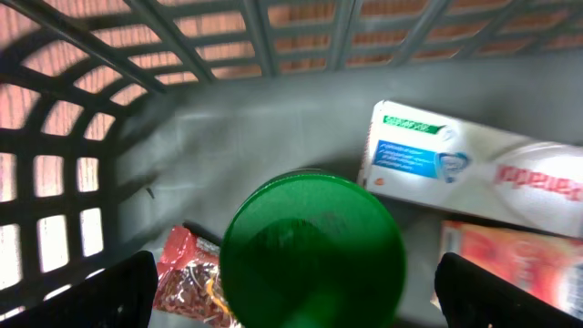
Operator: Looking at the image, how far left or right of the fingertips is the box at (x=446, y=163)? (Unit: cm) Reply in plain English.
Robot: Centering the tool tip on the box at (x=446, y=163) calls for a sideways translation of 8cm right.
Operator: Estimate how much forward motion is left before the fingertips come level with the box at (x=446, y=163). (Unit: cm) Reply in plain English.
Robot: The forward offset of the box at (x=446, y=163) from the gripper's fingertips along the approach axis is 7cm.
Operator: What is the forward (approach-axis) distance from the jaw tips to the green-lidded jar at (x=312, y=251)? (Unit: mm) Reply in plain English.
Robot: Counting only the direction the gripper points, the green-lidded jar at (x=312, y=251) is ahead of the jaw tips by 6mm.
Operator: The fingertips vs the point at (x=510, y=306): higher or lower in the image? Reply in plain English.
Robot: The fingertips are higher in the image.
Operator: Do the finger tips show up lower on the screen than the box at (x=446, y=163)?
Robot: Yes.
